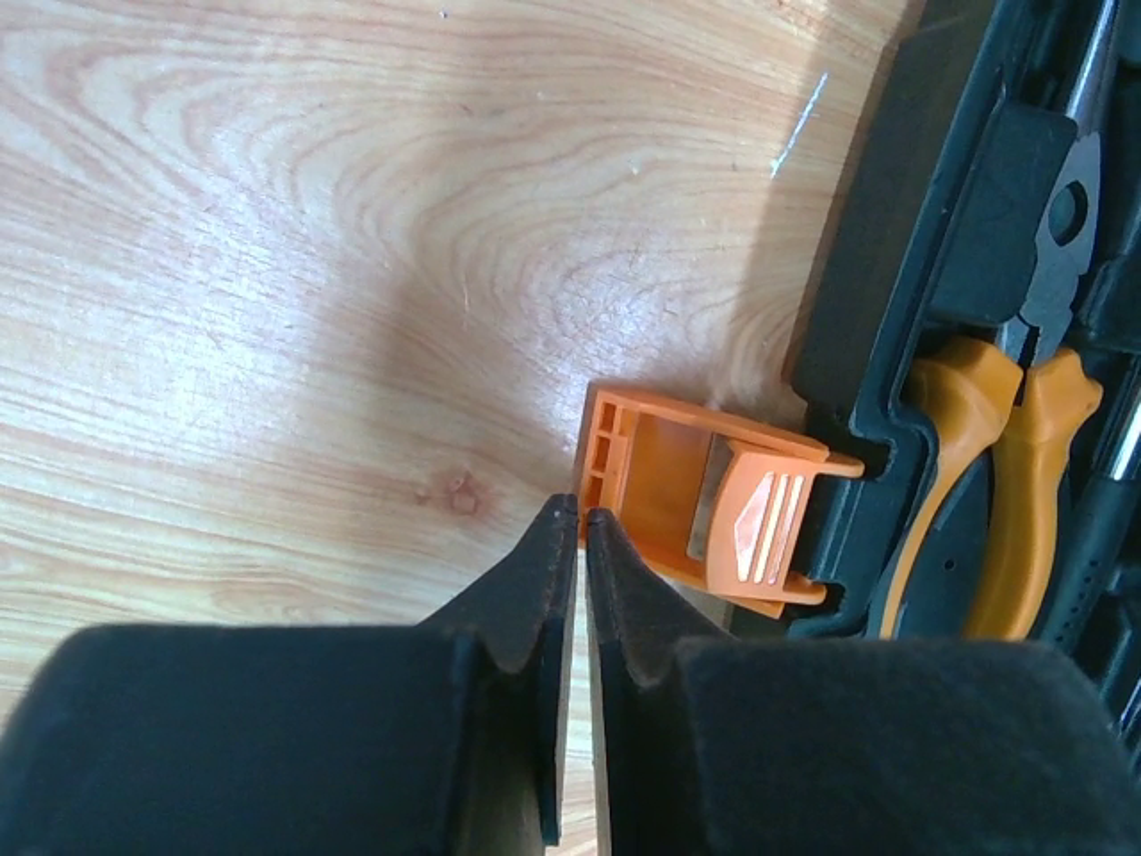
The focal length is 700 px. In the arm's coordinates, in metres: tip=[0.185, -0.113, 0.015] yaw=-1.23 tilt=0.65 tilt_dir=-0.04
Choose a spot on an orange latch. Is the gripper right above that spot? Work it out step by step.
Orange latch: pixel (651, 444)
Where the gripper would land: (568, 506)
Error right in the image ≈ 0.016 m
Error up in the image ≈ 0.017 m
Image right, in the arm's axes = (cos(yaw), sin(yaw)) = (cos(-1.23), sin(-1.23)) = (0.334, -0.942)
Image up, in the arm's axes = (-sin(yaw), cos(yaw)) = (0.942, 0.334)
Move = error right × image right + error up × image up = 0.016 × (0.334, -0.942) + 0.017 × (0.942, 0.334) = (0.021, -0.009) m
Target = tip + move = (0.185, -0.113) + (0.021, -0.009) = (0.206, -0.122) m
Distance to move = √(0.021² + (-0.009)²) = 0.023 m
Lined up (within 0.02 m)? 0.023 ≥ 0.02, so no
